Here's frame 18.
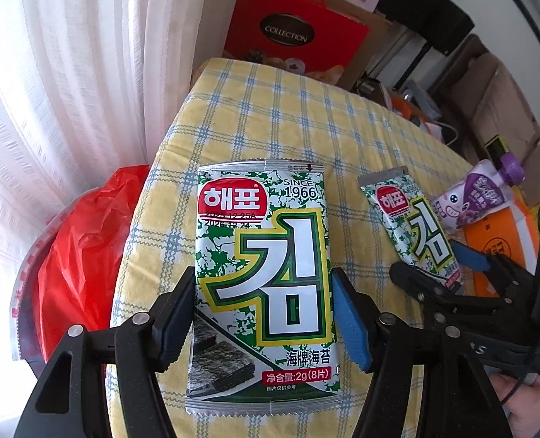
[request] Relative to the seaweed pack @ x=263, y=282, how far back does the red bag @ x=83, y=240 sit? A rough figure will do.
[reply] 83 mm
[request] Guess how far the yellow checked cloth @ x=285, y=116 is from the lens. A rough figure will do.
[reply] 209 mm
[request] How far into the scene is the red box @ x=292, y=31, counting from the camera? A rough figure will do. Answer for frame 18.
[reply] 381 mm
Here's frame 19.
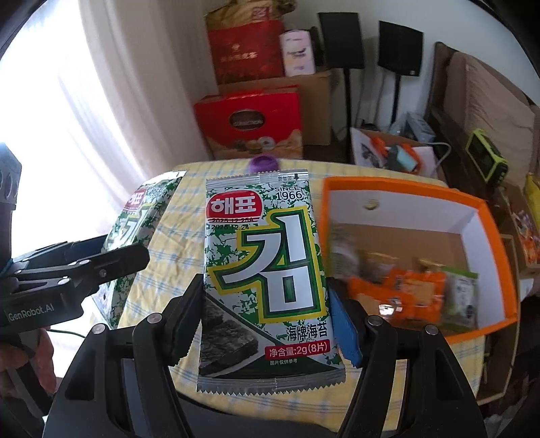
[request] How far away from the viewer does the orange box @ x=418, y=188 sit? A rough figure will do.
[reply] 204 mm
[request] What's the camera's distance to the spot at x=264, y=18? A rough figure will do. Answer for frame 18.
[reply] 353 mm
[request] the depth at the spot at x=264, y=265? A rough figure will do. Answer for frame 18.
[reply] 112 mm
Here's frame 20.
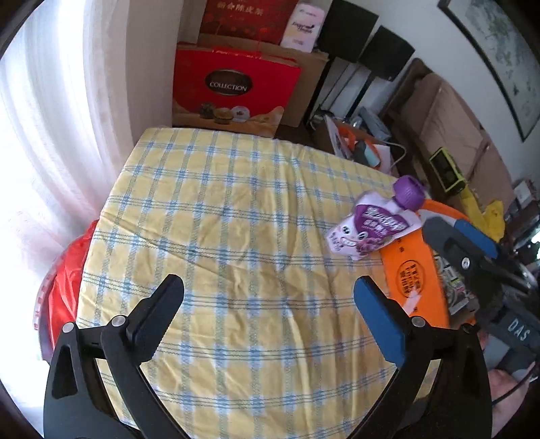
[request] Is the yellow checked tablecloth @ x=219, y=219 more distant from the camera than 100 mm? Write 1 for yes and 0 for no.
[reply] 1
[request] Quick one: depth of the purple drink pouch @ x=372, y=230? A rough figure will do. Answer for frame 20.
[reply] 190 mm
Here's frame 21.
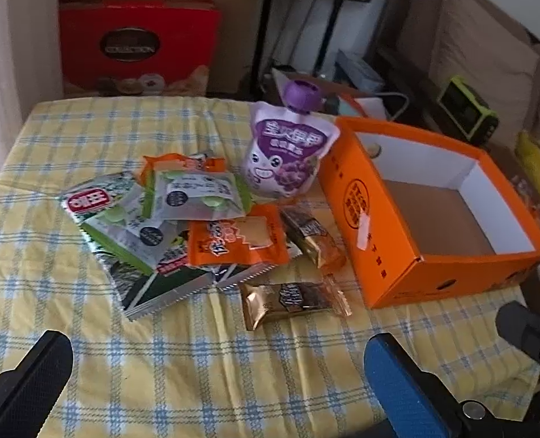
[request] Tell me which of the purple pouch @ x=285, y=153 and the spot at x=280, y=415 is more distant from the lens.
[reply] the purple pouch @ x=285, y=153
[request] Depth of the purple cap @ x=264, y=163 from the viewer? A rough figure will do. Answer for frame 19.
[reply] 189 mm
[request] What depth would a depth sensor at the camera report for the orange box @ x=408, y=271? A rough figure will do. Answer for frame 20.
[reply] 192 mm
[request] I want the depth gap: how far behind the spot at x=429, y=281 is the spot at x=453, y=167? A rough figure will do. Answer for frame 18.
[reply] 163 mm
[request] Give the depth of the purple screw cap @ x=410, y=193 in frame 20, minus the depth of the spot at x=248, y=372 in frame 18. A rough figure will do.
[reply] 48 mm
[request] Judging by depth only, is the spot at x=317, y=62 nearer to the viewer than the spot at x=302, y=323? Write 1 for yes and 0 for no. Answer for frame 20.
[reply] 0
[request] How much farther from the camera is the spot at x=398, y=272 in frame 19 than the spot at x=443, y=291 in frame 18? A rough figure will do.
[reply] 87 mm
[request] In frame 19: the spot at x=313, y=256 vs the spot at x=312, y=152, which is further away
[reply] the spot at x=312, y=152
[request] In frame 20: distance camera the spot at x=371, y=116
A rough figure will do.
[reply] 845 mm
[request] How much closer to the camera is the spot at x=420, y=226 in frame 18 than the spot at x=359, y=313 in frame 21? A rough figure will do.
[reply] 95 mm
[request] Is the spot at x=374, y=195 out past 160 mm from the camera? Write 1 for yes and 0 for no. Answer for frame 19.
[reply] 1
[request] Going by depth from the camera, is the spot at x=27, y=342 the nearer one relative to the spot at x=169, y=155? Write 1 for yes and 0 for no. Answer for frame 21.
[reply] 1
